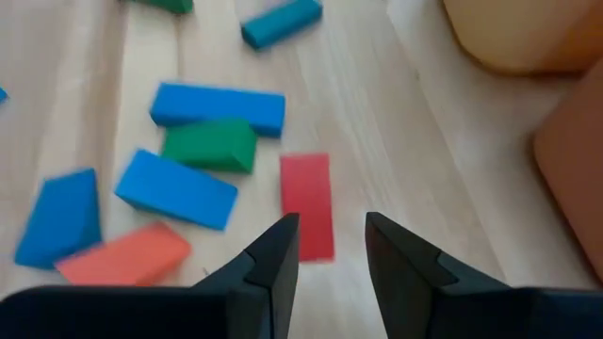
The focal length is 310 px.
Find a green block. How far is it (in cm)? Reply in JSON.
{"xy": [212, 145], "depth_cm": 19.4}
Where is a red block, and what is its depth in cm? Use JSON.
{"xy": [304, 168], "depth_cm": 18.3}
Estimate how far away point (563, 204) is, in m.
0.194
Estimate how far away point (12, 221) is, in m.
0.180
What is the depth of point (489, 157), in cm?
22.1
